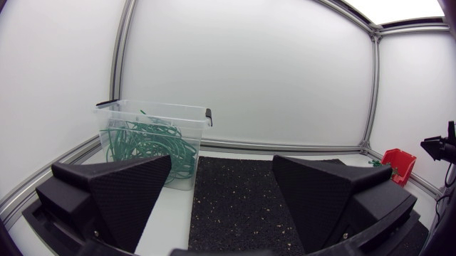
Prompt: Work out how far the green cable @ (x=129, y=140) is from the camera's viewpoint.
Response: The camera is 30.5 centimetres from the green cable @ (x=129, y=140).

